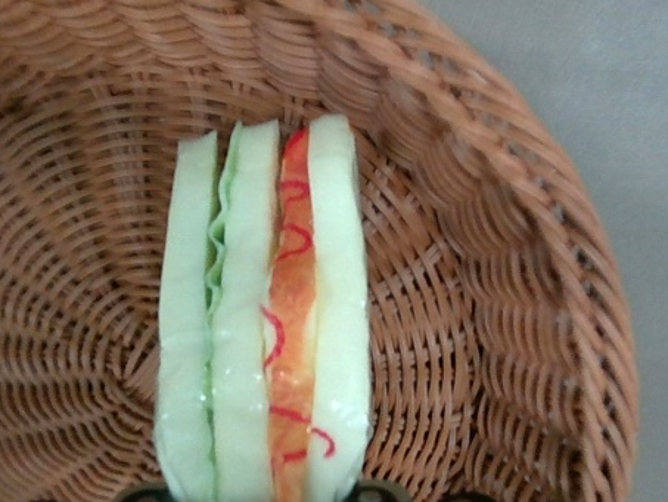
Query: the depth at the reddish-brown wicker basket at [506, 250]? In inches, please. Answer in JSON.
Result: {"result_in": 6.6}
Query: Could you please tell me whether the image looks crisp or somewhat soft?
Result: The image looks somewhat soft and grainy, though the main shapes are still clear.
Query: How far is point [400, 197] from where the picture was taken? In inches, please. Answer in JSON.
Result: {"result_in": 7.4}
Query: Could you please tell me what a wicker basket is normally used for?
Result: It is normally used for holding, storing or carrying things such as food or household items.
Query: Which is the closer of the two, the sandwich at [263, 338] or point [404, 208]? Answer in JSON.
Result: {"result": "sandwich at [263, 338]"}
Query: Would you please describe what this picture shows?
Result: A layered sandwich with pale bread, green and orange fillings and red squiggles sits in a round brown wicker basket on a grey surface.
